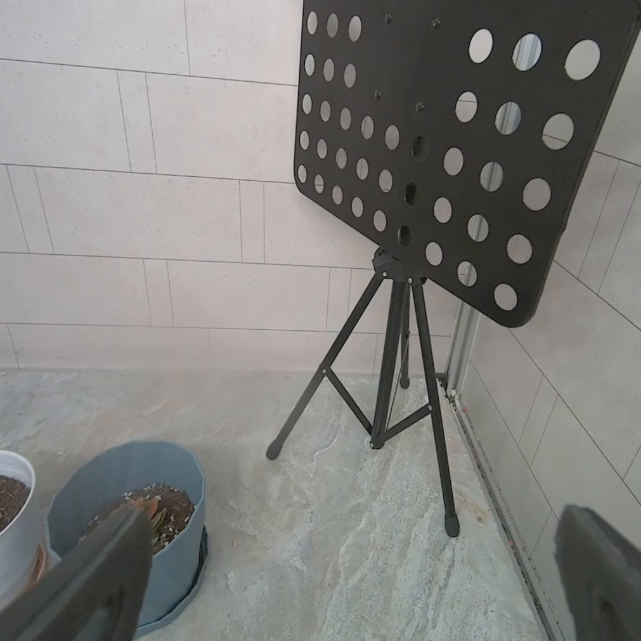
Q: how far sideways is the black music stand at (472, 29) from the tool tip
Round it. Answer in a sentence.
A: The lateral shift required before the jaws line up with the black music stand at (472, 29) is 10 cm right.
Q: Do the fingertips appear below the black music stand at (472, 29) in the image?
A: Yes.
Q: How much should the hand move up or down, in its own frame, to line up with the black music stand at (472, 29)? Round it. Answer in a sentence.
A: The TCP, moving up or down in the tool frame to center on the black music stand at (472, 29), needs to go 11 cm up.
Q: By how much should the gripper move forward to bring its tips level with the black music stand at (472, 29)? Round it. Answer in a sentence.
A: In the pointing direction, the distance still to close between the jaws and the black music stand at (472, 29) is 34 cm.
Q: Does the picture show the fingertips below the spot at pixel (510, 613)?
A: No.
